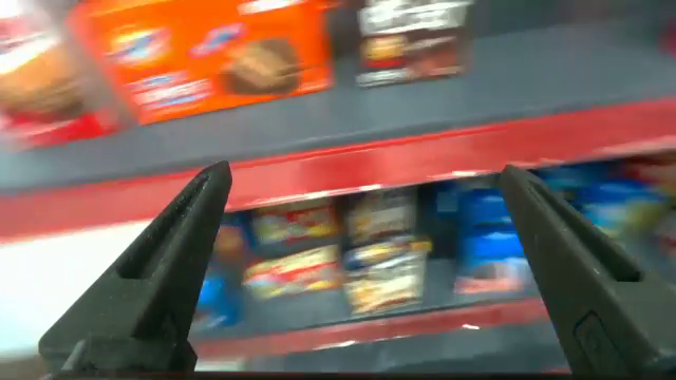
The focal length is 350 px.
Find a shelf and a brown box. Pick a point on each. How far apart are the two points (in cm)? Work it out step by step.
Shelf: at (106, 206), depth ≈ 30.9 cm
Brown box: at (411, 42), depth ≈ 28.9 cm
Gap in the image plane ≈ 30.2 cm
Depth gap = 30.9 - 28.9 = 2.0 cm
Straight-line distance = sqrt(gap in the image plane^2 + depth gap^2) = sqrt(30.2^2 + 2.0^2) = 30.3 cm
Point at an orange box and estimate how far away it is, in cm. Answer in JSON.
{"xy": [201, 48], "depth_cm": 28.0}
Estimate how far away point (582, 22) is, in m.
0.356
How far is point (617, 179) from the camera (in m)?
0.564
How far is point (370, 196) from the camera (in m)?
0.585
